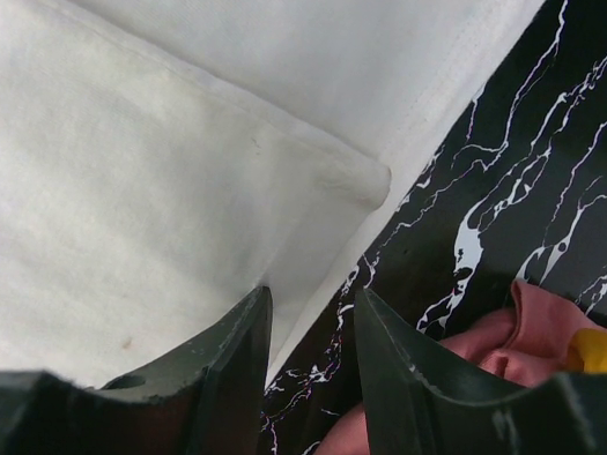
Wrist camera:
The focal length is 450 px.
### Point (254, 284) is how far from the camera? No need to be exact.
15 cm

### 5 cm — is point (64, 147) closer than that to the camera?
No

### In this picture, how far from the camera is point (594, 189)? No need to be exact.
21 cm

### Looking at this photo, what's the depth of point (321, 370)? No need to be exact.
19 cm

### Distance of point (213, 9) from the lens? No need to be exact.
11 cm

